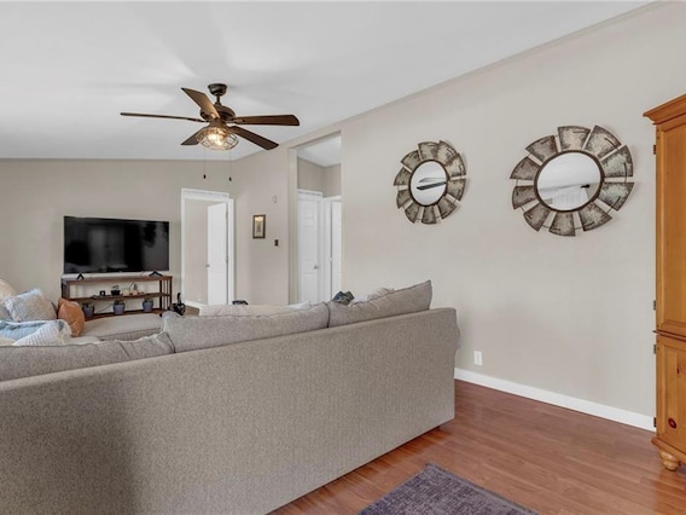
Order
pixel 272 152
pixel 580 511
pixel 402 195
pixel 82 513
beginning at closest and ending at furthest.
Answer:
pixel 82 513
pixel 580 511
pixel 402 195
pixel 272 152

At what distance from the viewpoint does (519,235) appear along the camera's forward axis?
297 centimetres

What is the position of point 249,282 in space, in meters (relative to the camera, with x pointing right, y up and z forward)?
(-1.47, -0.39, 6.00)

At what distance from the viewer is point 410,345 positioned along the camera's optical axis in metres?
2.14

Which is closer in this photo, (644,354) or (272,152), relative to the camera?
(644,354)

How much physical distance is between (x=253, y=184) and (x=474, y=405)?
4.51m

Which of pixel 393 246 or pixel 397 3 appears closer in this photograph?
pixel 397 3

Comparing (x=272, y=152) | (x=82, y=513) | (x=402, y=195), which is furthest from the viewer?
(x=272, y=152)

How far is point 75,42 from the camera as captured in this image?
2404 millimetres

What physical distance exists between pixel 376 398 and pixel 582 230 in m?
1.86

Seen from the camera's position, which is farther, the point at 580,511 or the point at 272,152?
the point at 272,152

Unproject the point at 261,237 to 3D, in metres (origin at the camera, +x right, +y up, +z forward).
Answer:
(-1.23, 0.30, 5.77)

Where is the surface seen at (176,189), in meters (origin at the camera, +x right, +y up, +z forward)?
(-2.63, 1.08, 6.04)

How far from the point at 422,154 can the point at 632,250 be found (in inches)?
71.9

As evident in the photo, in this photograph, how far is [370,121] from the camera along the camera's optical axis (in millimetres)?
4078

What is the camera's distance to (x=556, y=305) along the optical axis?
2.79 meters

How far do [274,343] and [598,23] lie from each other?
2.89 meters

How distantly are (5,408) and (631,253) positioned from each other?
312cm

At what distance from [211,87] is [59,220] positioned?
11.7ft

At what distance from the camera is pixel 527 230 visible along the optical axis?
293 cm

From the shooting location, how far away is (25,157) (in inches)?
194

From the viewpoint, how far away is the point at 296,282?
545 cm

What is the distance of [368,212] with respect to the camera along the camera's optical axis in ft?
13.5
